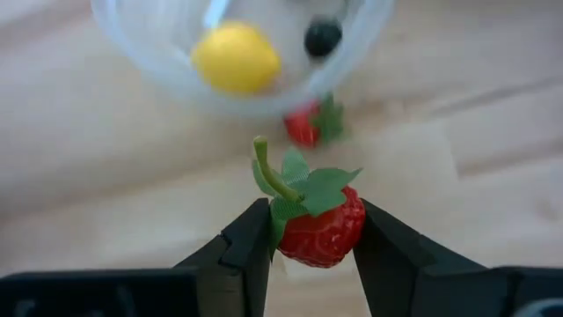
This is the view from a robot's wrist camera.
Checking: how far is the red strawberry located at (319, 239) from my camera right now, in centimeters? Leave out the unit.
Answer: 9.1
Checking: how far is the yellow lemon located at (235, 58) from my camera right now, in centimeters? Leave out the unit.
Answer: 17.7
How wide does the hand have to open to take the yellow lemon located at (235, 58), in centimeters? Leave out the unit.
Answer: 4.6
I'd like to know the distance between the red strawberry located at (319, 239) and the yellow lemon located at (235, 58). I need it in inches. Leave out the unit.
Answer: 5.1
